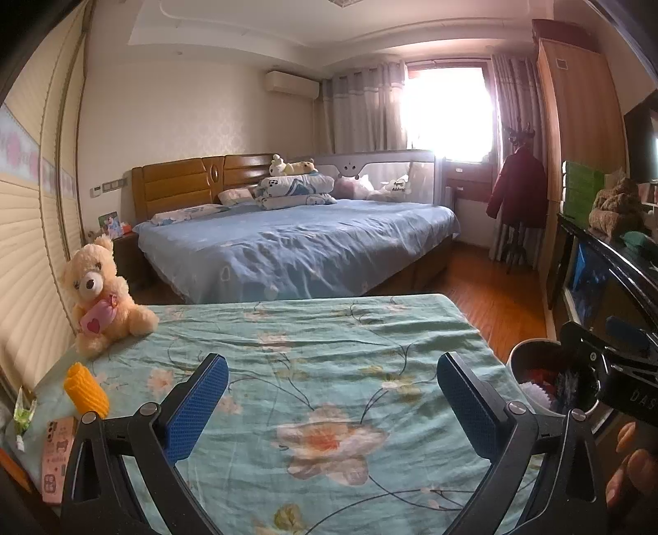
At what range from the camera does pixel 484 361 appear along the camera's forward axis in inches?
12.32

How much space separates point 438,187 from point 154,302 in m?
2.301

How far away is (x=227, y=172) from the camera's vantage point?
90.93 inches

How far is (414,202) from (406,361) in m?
1.883

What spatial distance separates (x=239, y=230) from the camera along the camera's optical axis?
0.947 metres

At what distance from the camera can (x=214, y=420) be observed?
242 millimetres

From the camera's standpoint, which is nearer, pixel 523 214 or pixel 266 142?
pixel 523 214

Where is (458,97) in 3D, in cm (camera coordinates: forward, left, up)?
(194.8, -133.8, 199.4)

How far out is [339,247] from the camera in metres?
0.789

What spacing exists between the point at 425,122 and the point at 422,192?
1.168 meters

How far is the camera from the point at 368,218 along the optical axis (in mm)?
1098

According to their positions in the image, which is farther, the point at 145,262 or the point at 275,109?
the point at 275,109

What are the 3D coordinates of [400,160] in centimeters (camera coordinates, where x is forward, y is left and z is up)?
(193.2, -56.2, 103.3)

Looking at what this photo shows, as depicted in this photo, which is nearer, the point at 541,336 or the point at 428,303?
the point at 428,303

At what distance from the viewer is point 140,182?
163.6 cm

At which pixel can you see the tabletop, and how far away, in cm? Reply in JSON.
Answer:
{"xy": [329, 395], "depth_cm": 28.6}

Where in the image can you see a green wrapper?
(23, 412)

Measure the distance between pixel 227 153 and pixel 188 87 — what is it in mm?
935

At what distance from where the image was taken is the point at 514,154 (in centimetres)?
152.8

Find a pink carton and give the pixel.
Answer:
(58, 459)
